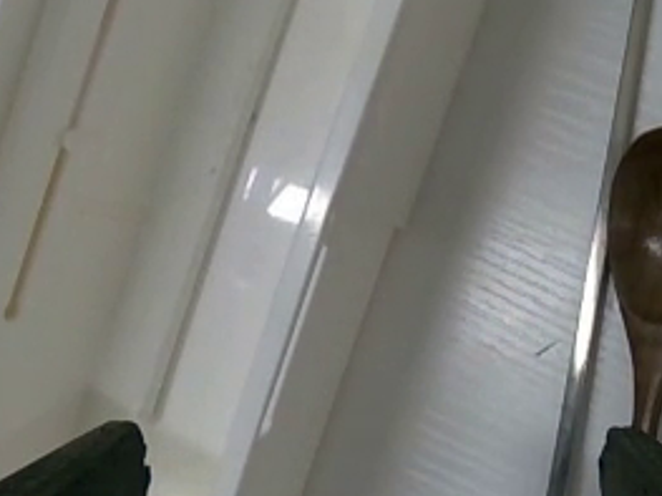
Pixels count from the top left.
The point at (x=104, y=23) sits 27.7 centimeters from the camera.
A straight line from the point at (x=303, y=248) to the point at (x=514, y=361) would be 7.4 centimeters long.
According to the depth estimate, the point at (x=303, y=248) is 23.0 centimeters from the camera.
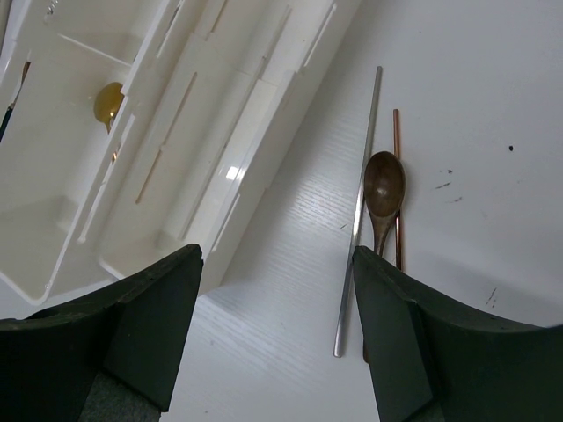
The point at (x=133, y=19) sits 35.4 centimeters from the camera.
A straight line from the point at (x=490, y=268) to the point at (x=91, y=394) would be 25.2 centimeters long.
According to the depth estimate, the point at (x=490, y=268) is 24.3 centimeters from the camera.
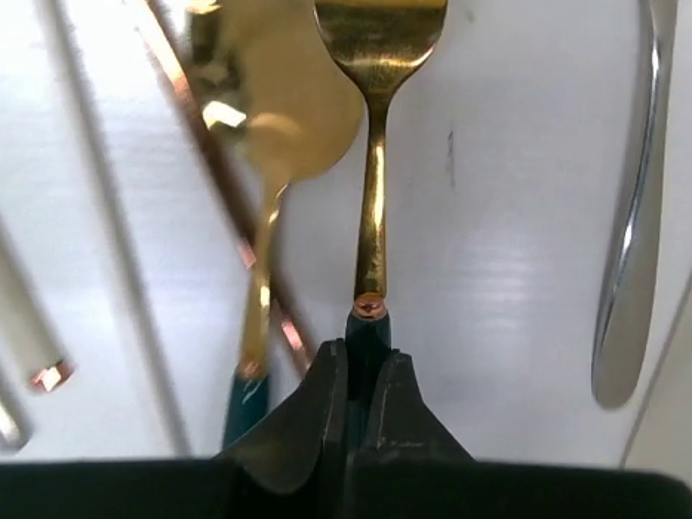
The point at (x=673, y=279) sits 16.6 centimeters from the camera.
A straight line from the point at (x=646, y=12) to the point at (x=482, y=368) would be 10.4 centimeters long.
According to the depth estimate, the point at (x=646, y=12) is 13.4 centimeters from the camera.
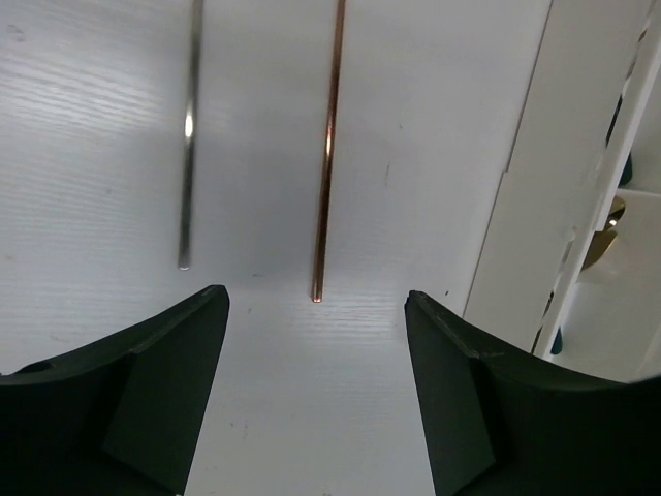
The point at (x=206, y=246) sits 25.6 centimeters from the camera.
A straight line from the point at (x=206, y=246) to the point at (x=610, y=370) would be 35.9 centimeters long.
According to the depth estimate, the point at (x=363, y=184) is 27.8 centimeters from the camera.
